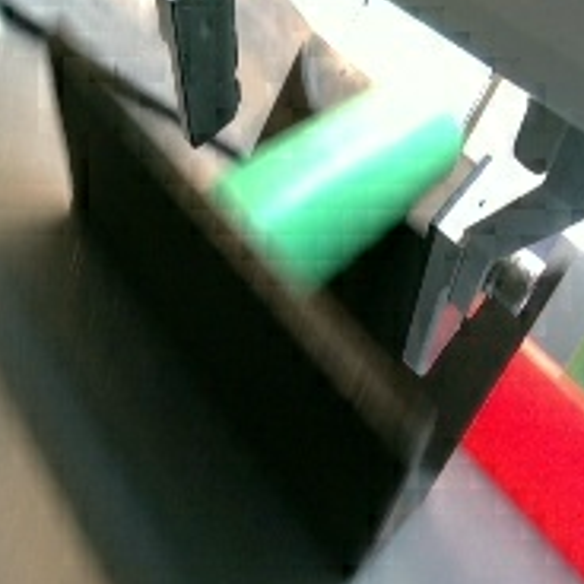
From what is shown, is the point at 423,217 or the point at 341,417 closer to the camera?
the point at 341,417

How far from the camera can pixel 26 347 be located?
9.6 cm

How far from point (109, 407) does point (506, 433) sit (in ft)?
0.681

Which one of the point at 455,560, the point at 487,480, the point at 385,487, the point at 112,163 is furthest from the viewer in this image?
the point at 487,480

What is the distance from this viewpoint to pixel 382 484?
0.087 metres

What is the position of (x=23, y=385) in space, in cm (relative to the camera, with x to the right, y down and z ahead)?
(-4.9, 1.3, 8.9)

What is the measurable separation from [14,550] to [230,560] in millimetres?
38

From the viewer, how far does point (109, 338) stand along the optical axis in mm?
118

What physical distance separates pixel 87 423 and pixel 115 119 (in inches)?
2.08

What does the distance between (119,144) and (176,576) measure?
7.4 centimetres

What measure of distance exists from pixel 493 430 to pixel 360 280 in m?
0.111

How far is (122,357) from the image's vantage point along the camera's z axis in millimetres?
115

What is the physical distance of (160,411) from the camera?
110 millimetres

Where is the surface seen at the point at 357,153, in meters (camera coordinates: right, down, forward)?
(0.018, -0.029, 0.138)

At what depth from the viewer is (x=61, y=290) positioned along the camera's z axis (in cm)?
11.9

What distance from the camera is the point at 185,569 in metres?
0.082

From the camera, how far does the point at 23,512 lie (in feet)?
0.230

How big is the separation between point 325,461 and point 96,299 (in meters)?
0.068

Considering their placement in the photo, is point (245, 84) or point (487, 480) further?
point (245, 84)

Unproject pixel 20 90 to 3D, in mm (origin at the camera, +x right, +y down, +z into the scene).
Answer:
(-114, -64, 207)

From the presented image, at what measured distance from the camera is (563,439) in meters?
0.234

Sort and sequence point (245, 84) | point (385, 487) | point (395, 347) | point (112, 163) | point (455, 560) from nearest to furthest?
point (385, 487) → point (112, 163) → point (455, 560) → point (395, 347) → point (245, 84)

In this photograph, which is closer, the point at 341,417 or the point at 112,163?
the point at 341,417
